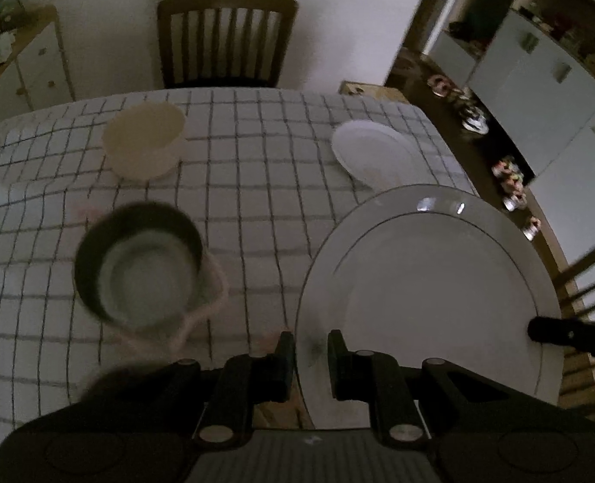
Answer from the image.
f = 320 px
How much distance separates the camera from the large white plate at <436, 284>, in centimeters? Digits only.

18.2

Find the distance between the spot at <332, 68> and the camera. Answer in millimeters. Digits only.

1163

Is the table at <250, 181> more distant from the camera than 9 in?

yes

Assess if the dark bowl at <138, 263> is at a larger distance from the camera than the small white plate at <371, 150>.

no

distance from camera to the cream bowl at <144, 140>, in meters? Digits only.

0.381

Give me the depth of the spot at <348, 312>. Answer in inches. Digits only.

6.7

